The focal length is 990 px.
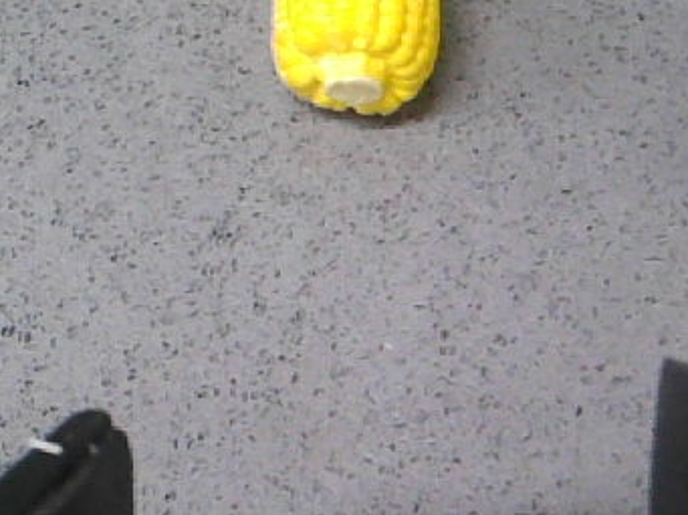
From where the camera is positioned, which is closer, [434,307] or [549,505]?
[549,505]

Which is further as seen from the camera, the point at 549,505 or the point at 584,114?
the point at 584,114

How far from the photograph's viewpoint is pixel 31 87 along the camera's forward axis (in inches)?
12.66

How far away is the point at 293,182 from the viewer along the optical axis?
0.992 feet

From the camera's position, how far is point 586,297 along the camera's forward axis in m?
0.281

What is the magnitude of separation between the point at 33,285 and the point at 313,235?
8.1 cm

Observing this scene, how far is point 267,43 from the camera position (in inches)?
12.94

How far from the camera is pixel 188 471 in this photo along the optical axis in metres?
0.262

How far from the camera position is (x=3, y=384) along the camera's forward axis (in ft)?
0.902

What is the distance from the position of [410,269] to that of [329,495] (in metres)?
0.068

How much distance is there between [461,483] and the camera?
0.258m

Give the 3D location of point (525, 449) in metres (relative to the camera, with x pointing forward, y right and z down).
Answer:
(0.262, 0.048, 0.050)

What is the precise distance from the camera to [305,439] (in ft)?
0.870

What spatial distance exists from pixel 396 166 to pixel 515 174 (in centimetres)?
3.7

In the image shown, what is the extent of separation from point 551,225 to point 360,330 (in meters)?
0.066

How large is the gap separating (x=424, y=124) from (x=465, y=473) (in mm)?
111

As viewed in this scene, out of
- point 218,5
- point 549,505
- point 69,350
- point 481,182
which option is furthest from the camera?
point 218,5

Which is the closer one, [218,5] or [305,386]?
[305,386]

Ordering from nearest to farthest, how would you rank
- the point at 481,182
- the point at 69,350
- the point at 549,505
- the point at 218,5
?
the point at 549,505
the point at 69,350
the point at 481,182
the point at 218,5

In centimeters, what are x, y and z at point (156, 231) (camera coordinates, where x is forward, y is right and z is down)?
(29.6, -5.5, -0.8)

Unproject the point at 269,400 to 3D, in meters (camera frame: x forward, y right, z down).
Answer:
(0.270, -0.020, 0.038)

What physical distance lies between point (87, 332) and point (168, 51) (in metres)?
0.101

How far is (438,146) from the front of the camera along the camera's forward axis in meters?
0.307
